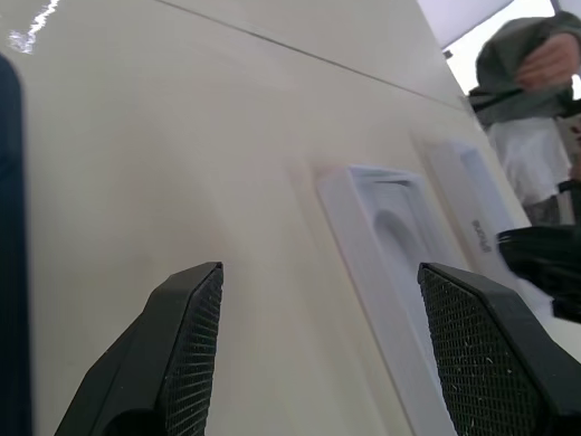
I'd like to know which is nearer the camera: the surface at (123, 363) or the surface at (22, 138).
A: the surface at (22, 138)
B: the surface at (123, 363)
B: the surface at (123, 363)
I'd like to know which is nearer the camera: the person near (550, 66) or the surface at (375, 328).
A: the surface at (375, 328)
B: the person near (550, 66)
A: the surface at (375, 328)
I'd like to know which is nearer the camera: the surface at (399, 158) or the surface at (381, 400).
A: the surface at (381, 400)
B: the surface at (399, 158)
A: the surface at (381, 400)
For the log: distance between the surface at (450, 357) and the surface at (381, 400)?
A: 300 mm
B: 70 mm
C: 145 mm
C: 145 mm
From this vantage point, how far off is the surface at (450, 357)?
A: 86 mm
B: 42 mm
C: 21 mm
A: 86 mm
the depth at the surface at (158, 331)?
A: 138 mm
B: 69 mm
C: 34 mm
B: 69 mm
